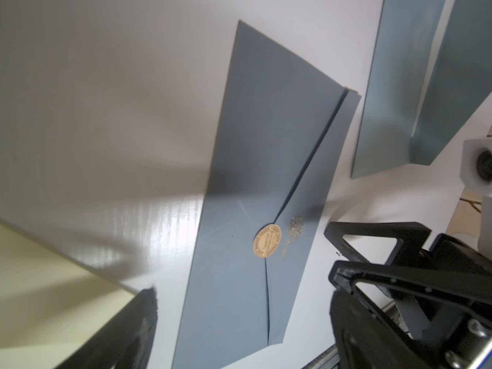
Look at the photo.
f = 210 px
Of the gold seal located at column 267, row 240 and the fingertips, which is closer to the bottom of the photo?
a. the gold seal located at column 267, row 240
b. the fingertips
b.
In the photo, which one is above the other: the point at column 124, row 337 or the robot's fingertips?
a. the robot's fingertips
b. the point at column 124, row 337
a.
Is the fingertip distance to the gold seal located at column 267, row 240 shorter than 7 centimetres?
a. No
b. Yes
b.
